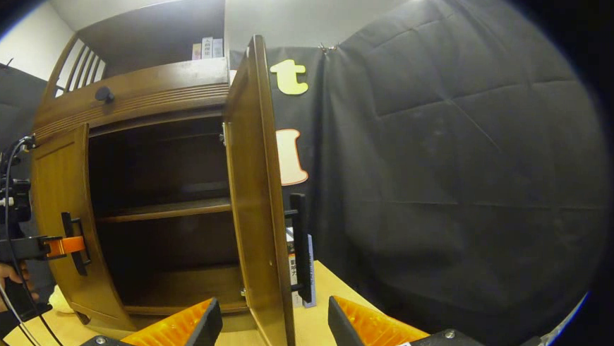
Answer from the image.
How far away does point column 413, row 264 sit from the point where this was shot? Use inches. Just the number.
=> 26.4
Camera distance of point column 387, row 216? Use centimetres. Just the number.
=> 82.1
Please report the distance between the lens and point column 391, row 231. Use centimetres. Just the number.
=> 79.2
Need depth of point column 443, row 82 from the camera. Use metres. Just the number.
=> 0.615
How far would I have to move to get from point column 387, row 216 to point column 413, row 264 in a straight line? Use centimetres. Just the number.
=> 23.3
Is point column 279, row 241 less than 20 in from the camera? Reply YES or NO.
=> YES
